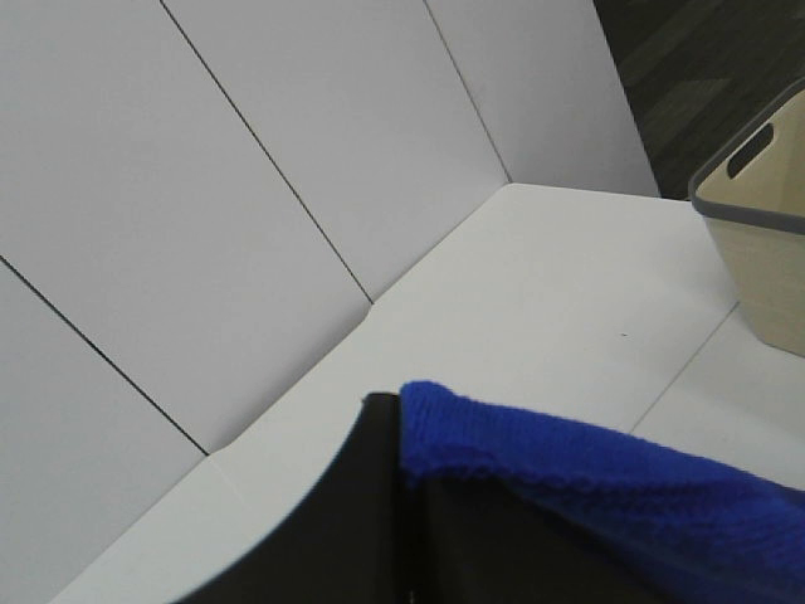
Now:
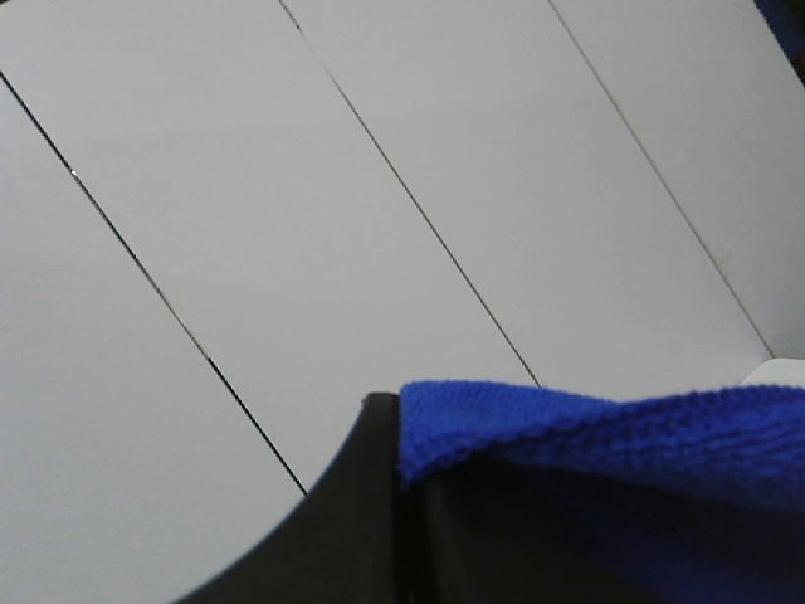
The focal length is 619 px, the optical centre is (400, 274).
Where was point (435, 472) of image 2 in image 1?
on the gripper
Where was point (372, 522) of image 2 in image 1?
on the gripper
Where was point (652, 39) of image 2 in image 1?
out of view
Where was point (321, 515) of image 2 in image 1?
on the gripper
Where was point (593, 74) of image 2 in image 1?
out of view
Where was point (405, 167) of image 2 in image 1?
out of view
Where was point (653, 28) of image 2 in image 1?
out of view
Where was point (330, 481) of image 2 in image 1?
on the gripper
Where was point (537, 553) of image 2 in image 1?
on the gripper
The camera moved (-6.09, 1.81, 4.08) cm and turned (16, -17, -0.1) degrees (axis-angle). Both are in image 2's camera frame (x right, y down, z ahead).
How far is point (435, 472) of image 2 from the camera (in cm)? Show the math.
Match in image 1: it moves with the camera, so can't triangulate
Estimated depth ≈ 8.6 cm
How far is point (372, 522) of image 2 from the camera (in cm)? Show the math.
Match in image 1: it moves with the camera, so can't triangulate
Estimated depth ≈ 7.4 cm
